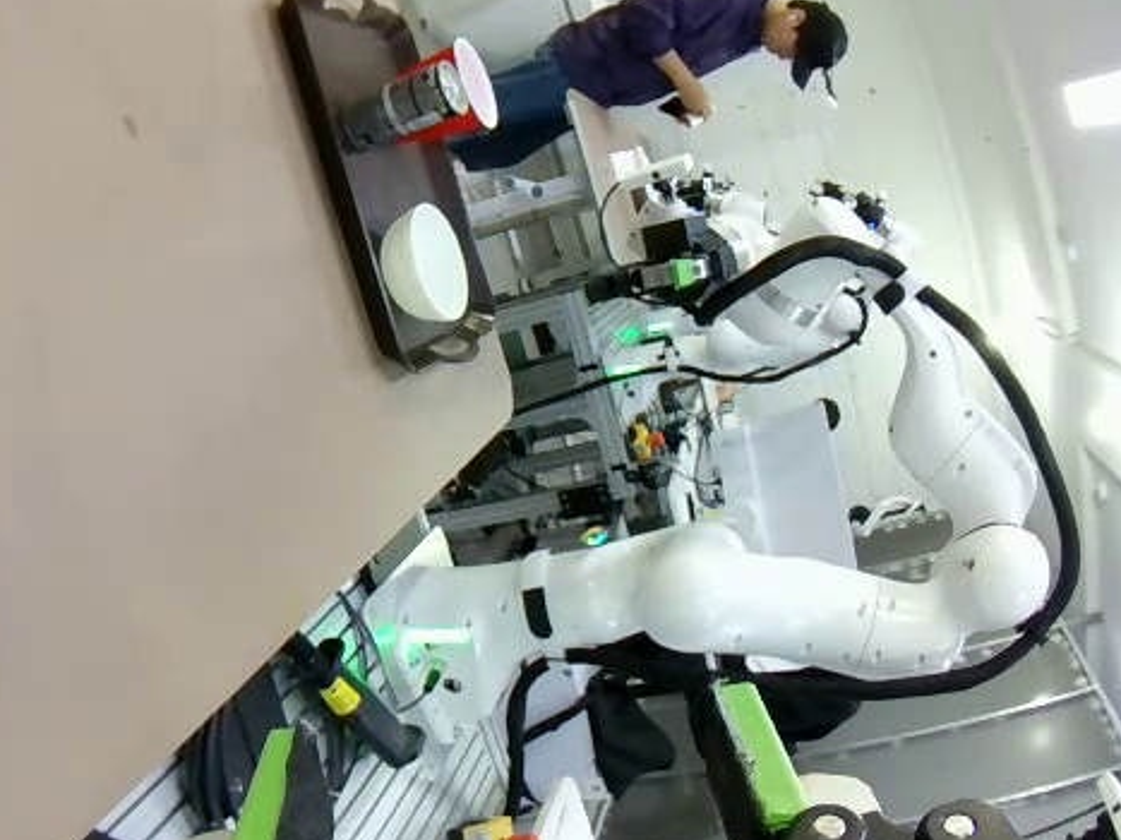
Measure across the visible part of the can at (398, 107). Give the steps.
Physical size ≈ 12.9 cm
Edge pixels: (342, 133), (460, 81)
Apparent size = √((460 − 342)² + (133 − 81)²) = 129 px
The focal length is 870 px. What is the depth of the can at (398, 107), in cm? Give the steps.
Distance = focal length × physical size ÷ apparent size = 870 × 12.9 ÷ 129 = 87.0 cm
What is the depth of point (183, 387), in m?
0.621
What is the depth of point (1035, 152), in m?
3.103
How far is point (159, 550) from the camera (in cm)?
55.7
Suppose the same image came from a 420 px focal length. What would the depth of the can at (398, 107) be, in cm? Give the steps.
Distance = focal length × physical size ÷ apparent size = 420 × 12.9 ÷ 129 = 42.0 cm
